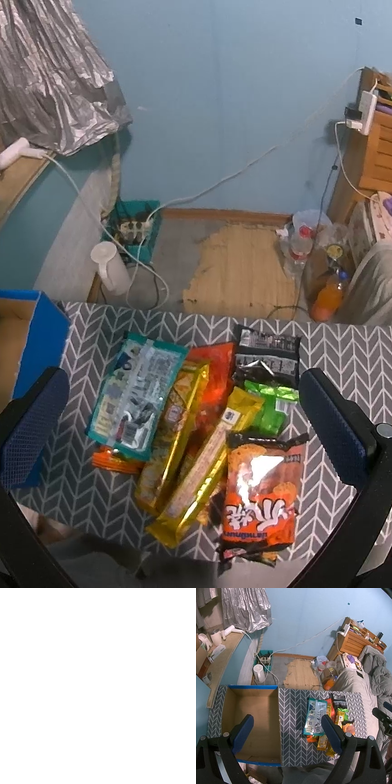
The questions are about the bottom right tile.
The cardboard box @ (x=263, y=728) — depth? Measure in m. about 0.358 metres
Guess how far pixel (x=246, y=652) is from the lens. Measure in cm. about 87.6 centimetres
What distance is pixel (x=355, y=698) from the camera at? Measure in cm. about 52.3 centimetres
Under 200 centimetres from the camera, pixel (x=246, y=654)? yes
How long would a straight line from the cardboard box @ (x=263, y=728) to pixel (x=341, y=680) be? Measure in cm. about 109.3 centimetres
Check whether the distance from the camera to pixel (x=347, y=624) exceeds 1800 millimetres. no
